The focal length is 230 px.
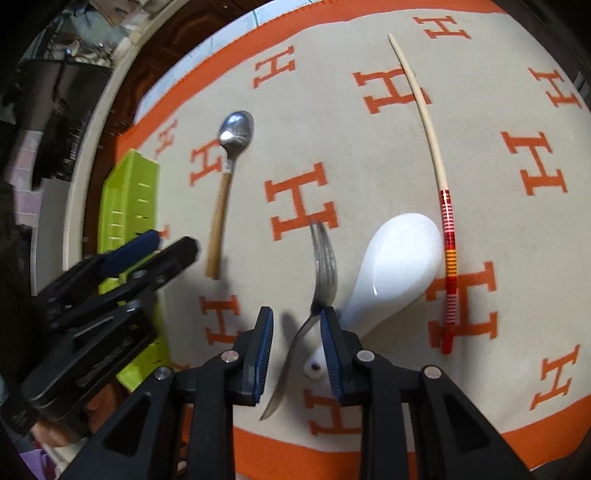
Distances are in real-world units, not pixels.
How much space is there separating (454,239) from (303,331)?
0.107 meters

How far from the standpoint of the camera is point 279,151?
0.154 metres

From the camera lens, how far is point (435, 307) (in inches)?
4.12

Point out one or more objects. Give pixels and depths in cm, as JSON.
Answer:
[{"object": "steel fork", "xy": [323, 263], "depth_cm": 13.3}, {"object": "pale chopstick", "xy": [428, 122], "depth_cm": 10.4}, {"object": "blanket", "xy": [370, 154], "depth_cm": 12.4}, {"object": "glossy white ceramic spoon", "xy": [400, 259], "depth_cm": 10.3}]

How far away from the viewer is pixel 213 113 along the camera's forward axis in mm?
194

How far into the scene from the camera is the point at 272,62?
0.535 ft

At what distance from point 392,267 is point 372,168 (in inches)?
2.40

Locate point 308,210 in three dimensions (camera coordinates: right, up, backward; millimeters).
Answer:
(8, 28, -142)

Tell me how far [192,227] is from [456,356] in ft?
0.751

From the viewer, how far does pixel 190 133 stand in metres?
0.210

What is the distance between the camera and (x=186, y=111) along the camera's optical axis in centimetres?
22.1

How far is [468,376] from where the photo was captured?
90 millimetres

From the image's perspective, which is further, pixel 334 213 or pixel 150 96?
pixel 150 96

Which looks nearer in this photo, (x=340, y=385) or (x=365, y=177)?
(x=340, y=385)

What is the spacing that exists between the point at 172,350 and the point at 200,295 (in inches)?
3.66

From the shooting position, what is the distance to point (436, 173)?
0.106 metres

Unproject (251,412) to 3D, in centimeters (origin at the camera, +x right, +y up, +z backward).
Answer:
(-3.8, -13.7, -15.8)
